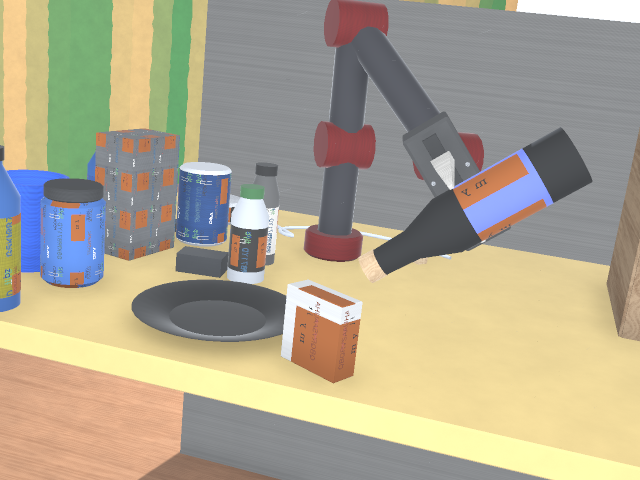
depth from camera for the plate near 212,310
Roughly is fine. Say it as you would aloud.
eight hundred fifty millimetres
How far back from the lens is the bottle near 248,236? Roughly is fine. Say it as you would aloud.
nine hundred forty-three millimetres
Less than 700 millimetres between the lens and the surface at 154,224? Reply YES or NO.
NO
